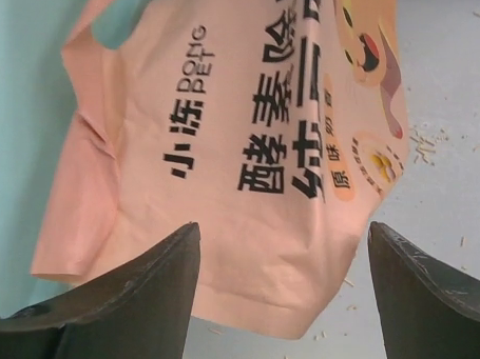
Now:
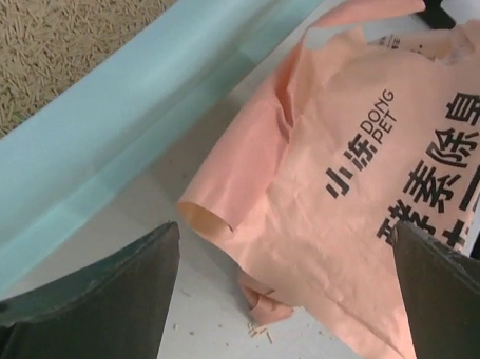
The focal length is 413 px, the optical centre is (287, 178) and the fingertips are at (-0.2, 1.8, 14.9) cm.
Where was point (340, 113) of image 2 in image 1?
[155, 91]
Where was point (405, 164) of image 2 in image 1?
[243, 93]
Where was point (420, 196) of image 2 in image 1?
[272, 116]
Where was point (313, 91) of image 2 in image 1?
[128, 87]
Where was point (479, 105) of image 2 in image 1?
out of view
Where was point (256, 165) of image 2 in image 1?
[95, 199]
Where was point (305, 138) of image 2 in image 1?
[131, 141]
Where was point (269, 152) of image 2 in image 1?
[100, 179]
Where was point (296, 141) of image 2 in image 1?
[124, 150]
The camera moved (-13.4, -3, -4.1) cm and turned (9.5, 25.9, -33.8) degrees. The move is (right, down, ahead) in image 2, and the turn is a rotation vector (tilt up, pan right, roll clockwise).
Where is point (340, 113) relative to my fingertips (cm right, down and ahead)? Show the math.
Same point in image 1: (155, 91)
Lens distortion: small
Without the rotation = (155, 91) rotated by (-9.5, -25.9, 33.8) degrees = (-4, 13)
Disparity in x = -4 - 340 = -344 px
Pixels from centre = -4 - 287 = -291 px
Depth = (focal length · move right - pixels from centre · move ahead) / disparity = (413 · (-13.4) - (-291) · (-4.1)) / (-344) = (-5534.2 - 1193.1) / (-344) = -6727.3 / (-344) = 19.6 cm
Right of the camera = (x - centre x) · depth / focal length = (340 - 287) · 19.6 / 413 = 2.5 cm
Down from the camera = (y - centre y) · depth / focal length = (113 - 178) · 19.6 / 413 = -3.1 cm
From the fingertips = (right, down, depth) - fingertips = (2.5, -3.1, 19.6) - (-0.2, 1.8, 14.9) = (2.7, -4.9, 4.7) cm
Between the fingers? no
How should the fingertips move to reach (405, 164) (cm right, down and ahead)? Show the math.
Same point in image 1: (243, 93)
Lens distortion: small
Without the rotation = (243, 93) rotated by (-9.5, -25.9, 33.8) degrees = (90, 84)
Disparity in x = 90 - 405 = -315 px
Pixels from centre = 90 - 287 = -197 px
Depth = (focal length · move right - pixels from centre · move ahead) / disparity = (413 · (-13.4) - (-197) · (-4.1)) / (-315) = (-5534.2 - 807.7) / (-315) = -6341.9 / (-315) = 20.1 cm
Right of the camera = (x - centre x) · depth / focal length = (405 - 287) · 20.1 / 413 = 5.7 cm
Down from the camera = (y - centre y) · depth / focal length = (164 - 178) · 20.1 / 413 = -0.7 cm
From the fingertips = (right, down, depth) - fingertips = (5.7, -0.7, 20.1) - (-0.2, 1.8, 14.9) = (5.9, -2.5, 5.2) cm
Between the fingers? no
